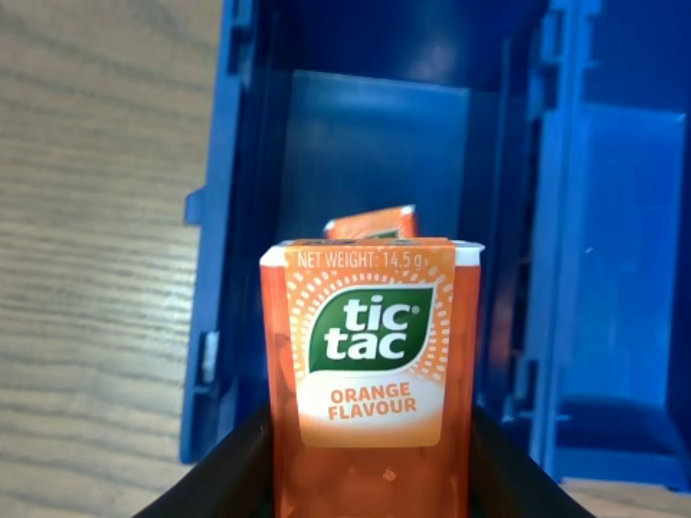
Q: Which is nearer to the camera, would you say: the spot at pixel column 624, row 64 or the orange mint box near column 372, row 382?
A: the orange mint box near column 372, row 382
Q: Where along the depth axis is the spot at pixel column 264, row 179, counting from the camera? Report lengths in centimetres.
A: roughly 16.6cm
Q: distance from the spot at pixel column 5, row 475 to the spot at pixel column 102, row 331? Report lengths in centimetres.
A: roughly 7.2cm
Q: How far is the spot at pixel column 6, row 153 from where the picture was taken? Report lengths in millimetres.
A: roughly 205mm
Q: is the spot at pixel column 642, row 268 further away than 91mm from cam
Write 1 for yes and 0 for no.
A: 1
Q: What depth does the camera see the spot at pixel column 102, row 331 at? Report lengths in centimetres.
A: roughly 20.2cm
